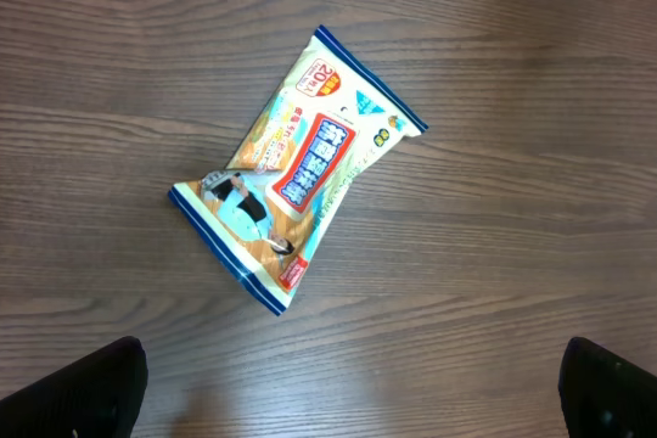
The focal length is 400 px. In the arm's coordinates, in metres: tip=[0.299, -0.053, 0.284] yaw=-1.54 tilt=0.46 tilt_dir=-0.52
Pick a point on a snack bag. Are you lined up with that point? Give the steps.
Snack bag: pixel (296, 170)
Going straight down, the gripper lands at: (271, 242)
Gap right in the image ≈ 0.024 m
Gap up in the image ≈ 0.059 m
Image right, in the arm's axes = (cos(yaw), sin(yaw)) = (cos(-1.54), sin(-1.54)) = (0.031, -1.000)
Image up, in the arm's axes = (-sin(yaw), cos(yaw)) = (1.000, 0.031)
Move = gap right × image right + gap up × image up = 0.024 × (0.031, -1.000) + 0.059 × (1.000, 0.031) = (0.060, -0.022) m
Goal = tip + move = (0.299, -0.053) + (0.060, -0.022) = (0.359, -0.075) m
Length of the move = √(0.060² + (-0.022)²) = 0.064 m
Lined up (within 0.02 m)? 0.064 ≥ 0.02, so no
